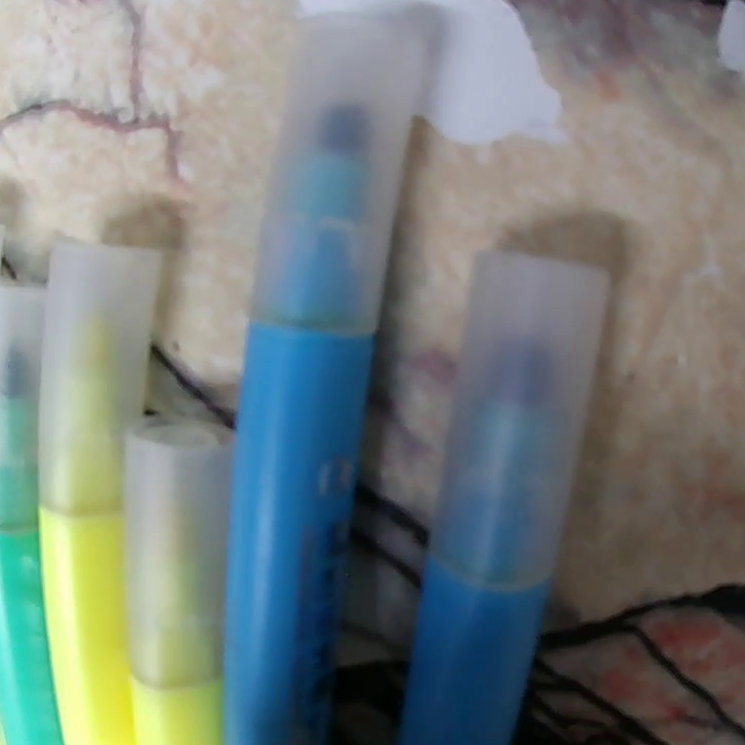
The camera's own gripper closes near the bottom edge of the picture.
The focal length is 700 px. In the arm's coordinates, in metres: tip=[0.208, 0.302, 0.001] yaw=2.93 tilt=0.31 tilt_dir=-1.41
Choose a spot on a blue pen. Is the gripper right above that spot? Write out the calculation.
Blue pen: pixel (476, 599)
Going straight down, the gripper lands at: (468, 734)
Offset right in the image ≈ 0.002 m
Offset up in the image ≈ 0.028 m
Image right, in the arm's axes = (cos(yaw), sin(yaw)) = (cos(2.93), sin(2.93)) = (-0.978, 0.210)
Image up, in the arm's axes = (-sin(yaw), cos(yaw)) = (-0.210, -0.978)
Move = offset right × image right + offset up × image up = 0.002 × (-0.978, 0.210) + 0.028 × (-0.210, -0.978) = (-0.008, -0.027) m
Target = tip + move = (0.208, 0.302) + (-0.008, -0.027) = (0.200, 0.275) m
Distance to move = √((-0.008)² + (-0.027)²) = 0.028 m
Lined up (within 0.02 m)? 0.028 ≥ 0.02, so no
